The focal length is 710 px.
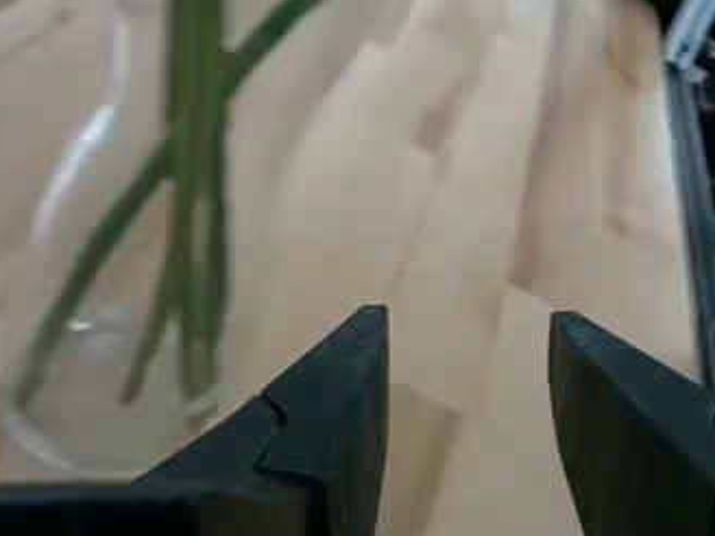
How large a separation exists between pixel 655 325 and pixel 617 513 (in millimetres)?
239

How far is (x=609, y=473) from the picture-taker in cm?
8.4

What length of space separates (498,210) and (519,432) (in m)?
0.110

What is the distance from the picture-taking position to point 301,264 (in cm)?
24.7

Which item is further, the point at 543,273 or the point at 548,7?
the point at 548,7

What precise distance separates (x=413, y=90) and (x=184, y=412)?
0.217 metres

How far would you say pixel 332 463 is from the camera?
0.063 metres

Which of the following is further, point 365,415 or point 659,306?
point 659,306

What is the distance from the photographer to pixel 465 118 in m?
0.349

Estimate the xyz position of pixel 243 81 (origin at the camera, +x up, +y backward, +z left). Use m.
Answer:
(0.030, -0.112, 0.018)

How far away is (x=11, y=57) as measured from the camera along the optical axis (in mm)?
257

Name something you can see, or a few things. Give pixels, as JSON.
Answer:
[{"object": "glass vase", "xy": [184, 153]}]

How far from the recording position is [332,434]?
0.068 m

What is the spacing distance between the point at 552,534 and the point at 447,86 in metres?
0.232

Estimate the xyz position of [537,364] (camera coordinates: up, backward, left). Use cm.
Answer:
(-3.6, -25.9, -6.7)

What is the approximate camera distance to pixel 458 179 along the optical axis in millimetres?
314

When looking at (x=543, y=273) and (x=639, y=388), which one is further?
(x=543, y=273)

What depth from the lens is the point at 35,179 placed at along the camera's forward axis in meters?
0.227
